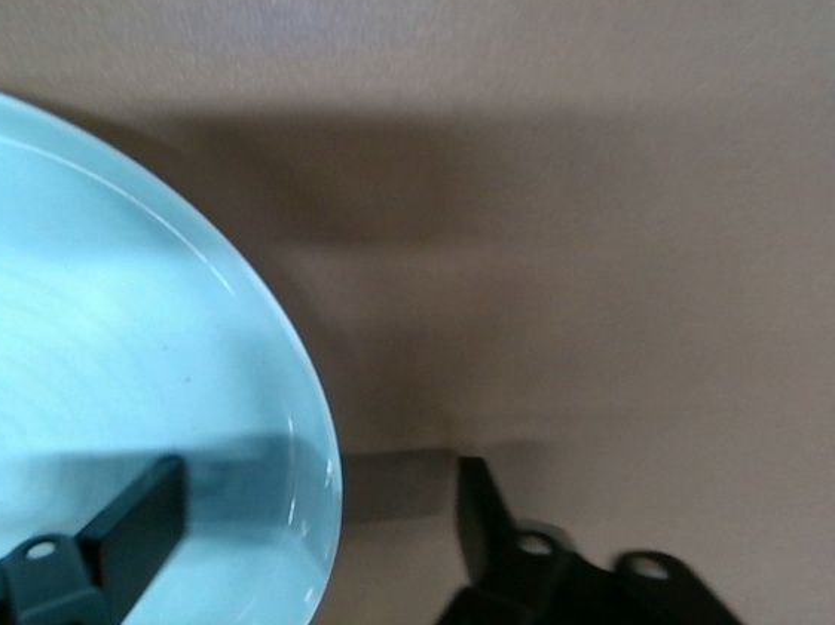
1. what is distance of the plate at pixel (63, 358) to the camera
About 14.0 cm
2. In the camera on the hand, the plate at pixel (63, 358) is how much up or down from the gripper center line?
4.1 cm up
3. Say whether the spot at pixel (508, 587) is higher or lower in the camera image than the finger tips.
Lower
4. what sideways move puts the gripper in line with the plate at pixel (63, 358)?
6.3 cm left
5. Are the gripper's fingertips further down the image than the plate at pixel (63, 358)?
Yes
